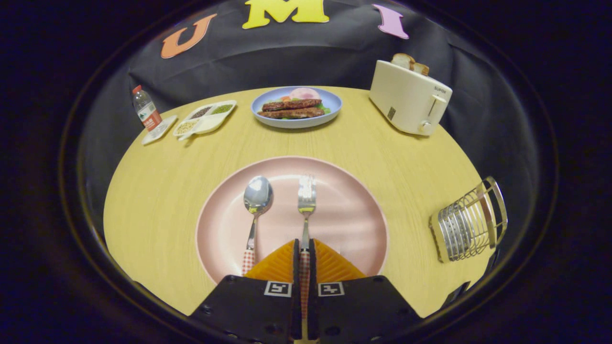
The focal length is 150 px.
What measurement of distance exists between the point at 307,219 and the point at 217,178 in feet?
0.486

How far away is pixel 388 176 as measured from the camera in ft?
0.712

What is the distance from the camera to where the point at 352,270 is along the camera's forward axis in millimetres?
80

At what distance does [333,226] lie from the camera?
15.9 centimetres

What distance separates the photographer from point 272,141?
0.849ft

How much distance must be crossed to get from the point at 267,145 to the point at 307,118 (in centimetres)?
9.1

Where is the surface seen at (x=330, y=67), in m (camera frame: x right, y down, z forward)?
(0.080, -0.500, 0.465)

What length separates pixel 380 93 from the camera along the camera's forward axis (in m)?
0.319

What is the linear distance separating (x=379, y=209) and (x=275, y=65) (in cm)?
63.9

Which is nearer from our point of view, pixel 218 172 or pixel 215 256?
pixel 215 256

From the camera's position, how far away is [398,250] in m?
0.140

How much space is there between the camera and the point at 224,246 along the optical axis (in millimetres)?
131

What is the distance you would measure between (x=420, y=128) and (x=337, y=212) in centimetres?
28.2

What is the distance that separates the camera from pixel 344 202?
17.8 cm

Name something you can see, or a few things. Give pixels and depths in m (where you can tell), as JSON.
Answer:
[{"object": "wooden table", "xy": [158, 191]}, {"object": "fork", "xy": [306, 203], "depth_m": 0.176}, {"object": "divided snack tray", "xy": [206, 119], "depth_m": 0.282}, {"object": "wire cutlery holder", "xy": [466, 224]}, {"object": "pink plate", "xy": [354, 224], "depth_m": 0.160}, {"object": "water bottle", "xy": [146, 109]}]

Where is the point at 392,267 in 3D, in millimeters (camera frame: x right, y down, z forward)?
(95, 122, 126)

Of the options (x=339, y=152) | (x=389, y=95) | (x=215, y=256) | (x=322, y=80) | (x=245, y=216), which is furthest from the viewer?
(x=322, y=80)

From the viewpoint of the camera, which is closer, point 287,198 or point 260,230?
point 260,230
